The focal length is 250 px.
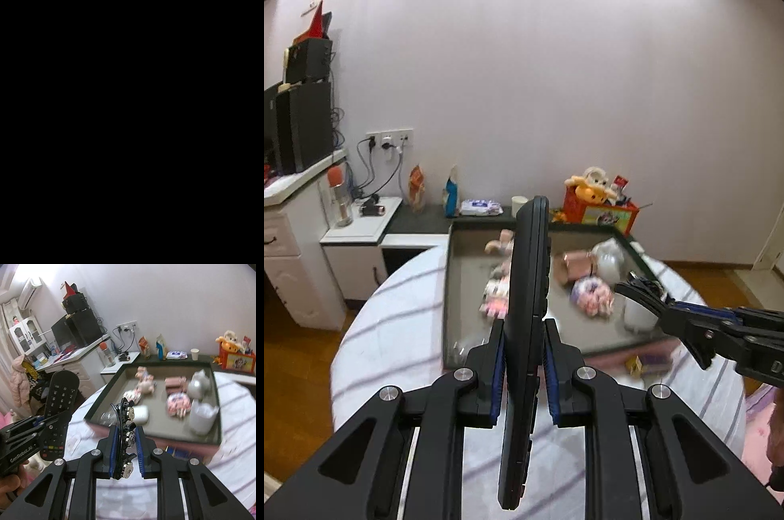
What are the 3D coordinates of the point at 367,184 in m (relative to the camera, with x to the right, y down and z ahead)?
(-0.798, -0.391, 1.031)

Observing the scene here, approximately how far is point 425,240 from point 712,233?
2098mm

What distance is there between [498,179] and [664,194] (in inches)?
40.71

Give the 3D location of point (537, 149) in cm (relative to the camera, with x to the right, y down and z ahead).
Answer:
(6.5, -52.9, 110.7)

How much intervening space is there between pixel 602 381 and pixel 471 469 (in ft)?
0.571

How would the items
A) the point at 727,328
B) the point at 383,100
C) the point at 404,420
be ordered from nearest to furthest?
1. the point at 404,420
2. the point at 727,328
3. the point at 383,100

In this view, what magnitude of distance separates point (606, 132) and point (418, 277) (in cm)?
115.4

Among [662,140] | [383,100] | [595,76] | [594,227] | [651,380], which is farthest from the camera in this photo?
[662,140]

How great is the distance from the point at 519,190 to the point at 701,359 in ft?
3.861

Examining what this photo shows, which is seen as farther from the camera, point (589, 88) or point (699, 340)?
point (589, 88)

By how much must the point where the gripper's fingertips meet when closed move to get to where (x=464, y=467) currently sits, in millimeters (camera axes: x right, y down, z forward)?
(-49, 143, 22)

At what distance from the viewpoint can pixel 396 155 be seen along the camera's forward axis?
98.7cm

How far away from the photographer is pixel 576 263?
340 mm

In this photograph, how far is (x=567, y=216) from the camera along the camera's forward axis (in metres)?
1.208

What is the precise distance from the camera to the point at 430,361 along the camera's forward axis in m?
0.234

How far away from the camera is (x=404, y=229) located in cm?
96.7

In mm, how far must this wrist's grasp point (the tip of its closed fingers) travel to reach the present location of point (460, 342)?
153

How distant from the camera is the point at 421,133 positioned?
3.161 ft

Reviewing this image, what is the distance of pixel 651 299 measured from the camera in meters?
0.157

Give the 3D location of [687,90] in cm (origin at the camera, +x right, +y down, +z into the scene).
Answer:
(93.8, -97.4, 92.1)

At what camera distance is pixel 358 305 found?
1034mm

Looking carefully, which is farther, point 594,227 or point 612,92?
point 612,92

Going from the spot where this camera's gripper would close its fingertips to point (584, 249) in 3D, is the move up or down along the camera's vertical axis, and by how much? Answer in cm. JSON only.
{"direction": "up", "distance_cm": 5.6}

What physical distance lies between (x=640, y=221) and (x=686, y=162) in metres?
0.510

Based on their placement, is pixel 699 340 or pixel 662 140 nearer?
pixel 699 340

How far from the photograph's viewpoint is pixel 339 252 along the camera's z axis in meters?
0.828

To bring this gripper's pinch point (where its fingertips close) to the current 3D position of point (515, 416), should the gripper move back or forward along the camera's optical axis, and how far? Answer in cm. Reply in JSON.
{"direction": "back", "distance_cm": 4.4}
